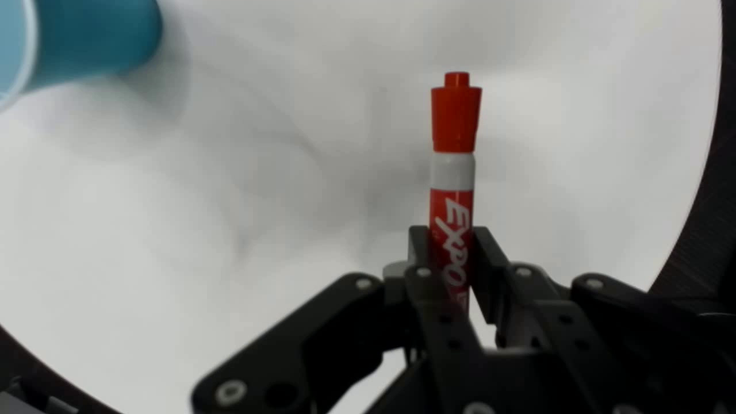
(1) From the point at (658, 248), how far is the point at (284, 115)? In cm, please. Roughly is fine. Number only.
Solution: 28
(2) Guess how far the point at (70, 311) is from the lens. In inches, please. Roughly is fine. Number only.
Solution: 14
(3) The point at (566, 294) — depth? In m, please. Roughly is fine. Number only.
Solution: 0.12
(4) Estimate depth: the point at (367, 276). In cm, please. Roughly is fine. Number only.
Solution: 12
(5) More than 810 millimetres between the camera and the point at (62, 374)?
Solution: No
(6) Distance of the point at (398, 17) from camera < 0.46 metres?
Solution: Yes
